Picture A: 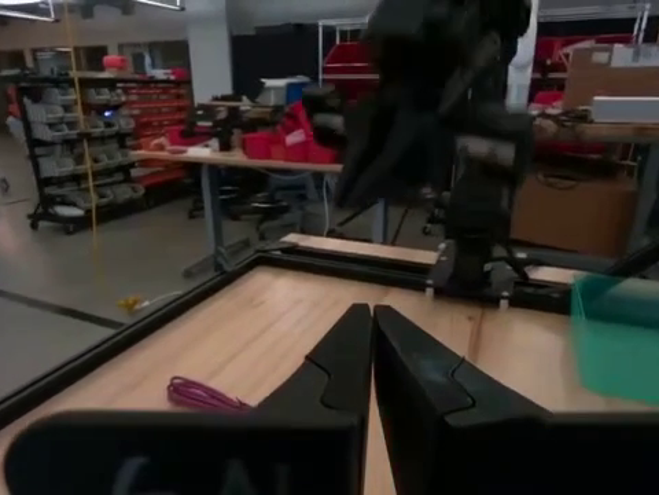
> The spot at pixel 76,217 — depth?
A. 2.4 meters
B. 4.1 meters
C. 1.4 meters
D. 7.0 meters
B.
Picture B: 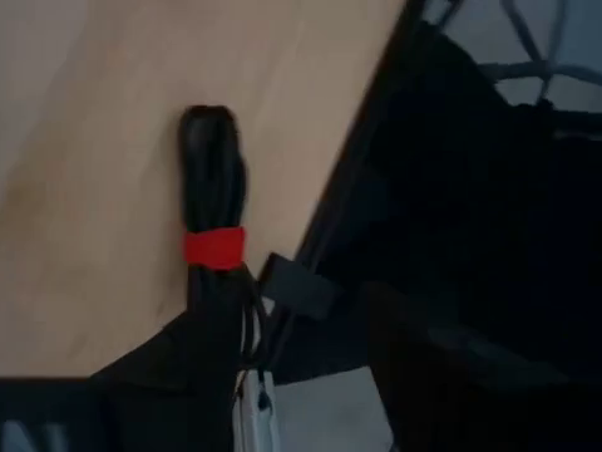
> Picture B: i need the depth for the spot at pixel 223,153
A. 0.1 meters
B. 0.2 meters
B.
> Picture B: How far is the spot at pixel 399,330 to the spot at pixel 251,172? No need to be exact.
0.2 meters
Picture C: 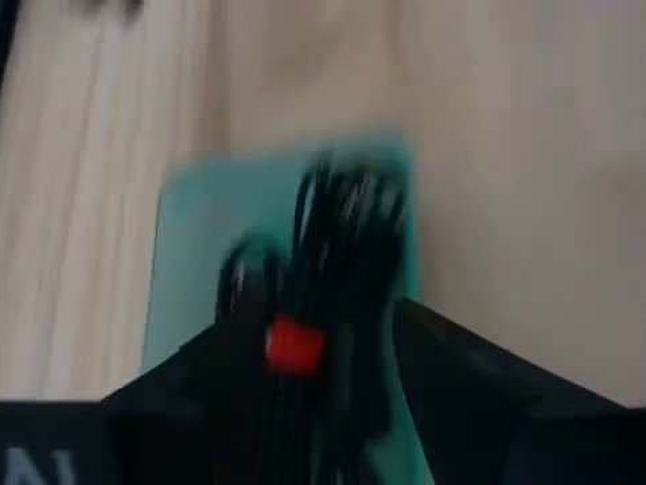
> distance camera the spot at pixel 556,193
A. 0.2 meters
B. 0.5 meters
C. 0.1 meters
A.
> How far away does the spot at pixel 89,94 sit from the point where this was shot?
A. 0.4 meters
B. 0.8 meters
A.
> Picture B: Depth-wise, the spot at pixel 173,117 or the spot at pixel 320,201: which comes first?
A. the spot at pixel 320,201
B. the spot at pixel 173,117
B.
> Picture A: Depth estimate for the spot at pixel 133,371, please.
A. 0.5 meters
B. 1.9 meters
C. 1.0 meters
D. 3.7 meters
A.
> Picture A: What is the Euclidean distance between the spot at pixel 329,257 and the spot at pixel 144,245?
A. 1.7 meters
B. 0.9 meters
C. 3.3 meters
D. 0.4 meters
C.
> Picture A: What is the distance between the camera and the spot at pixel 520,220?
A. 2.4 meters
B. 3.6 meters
A.
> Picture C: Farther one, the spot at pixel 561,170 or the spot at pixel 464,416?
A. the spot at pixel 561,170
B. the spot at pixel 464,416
A.
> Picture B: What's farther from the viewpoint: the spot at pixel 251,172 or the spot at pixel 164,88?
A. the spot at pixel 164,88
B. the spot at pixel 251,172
B.
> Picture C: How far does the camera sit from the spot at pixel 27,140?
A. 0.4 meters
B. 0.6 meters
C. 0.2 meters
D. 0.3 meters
A.
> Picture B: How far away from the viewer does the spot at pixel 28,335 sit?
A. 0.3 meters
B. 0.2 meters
B.
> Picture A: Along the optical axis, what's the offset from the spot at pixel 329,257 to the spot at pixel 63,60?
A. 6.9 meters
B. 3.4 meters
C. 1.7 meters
B.
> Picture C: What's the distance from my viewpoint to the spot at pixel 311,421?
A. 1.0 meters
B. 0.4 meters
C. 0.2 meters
C.
